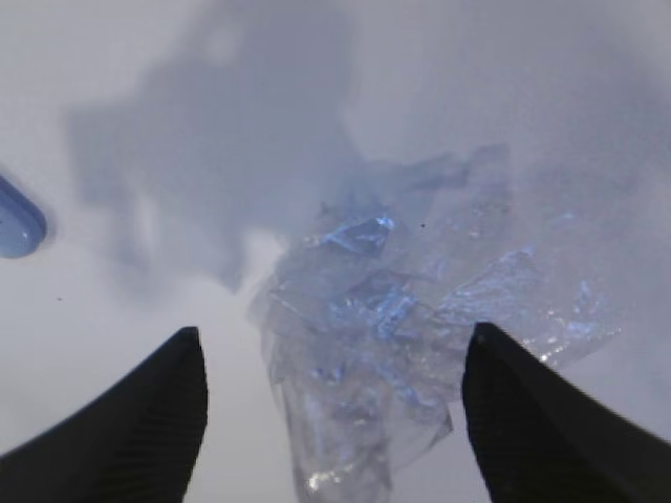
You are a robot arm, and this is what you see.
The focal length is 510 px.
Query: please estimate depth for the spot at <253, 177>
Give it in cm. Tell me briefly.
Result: Depth: 14.0 centimetres.
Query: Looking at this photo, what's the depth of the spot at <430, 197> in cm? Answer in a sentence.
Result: Its depth is about 14.4 centimetres.
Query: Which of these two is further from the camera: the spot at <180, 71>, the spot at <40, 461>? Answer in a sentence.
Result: The farther one is the spot at <180, 71>.
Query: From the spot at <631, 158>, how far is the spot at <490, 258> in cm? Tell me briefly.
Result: Straight line: 4.6 centimetres.
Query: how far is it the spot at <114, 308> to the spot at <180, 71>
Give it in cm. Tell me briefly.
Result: Estimated: 7.3 centimetres.
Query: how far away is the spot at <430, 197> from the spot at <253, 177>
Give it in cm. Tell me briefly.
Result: ~4.9 centimetres
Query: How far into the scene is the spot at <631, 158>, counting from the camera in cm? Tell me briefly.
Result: 14.2 centimetres or so.
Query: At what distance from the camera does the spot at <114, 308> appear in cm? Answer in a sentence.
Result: The spot at <114, 308> sits about 15.4 centimetres away.
